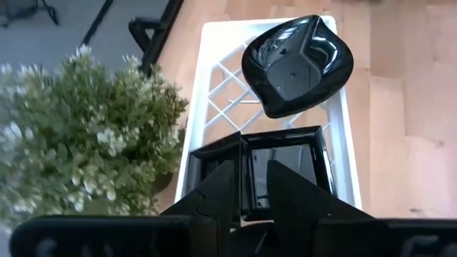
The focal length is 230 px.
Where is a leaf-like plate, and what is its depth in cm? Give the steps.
Pixel: (298, 64)
Edges: (253, 91), (341, 39)
Size in the image = √((341 − 253)² + (91 − 39)²) = 102 px
Actual size ≈ 7.8 cm
Distance from the camera = focal length × actual size ÷ size in the image = 230 × 7.8 ÷ 102 = 17.6 cm
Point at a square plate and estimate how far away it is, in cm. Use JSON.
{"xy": [295, 157], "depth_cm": 16.9}
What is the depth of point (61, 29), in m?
1.934
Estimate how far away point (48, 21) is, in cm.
200.2
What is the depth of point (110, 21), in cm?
190.4
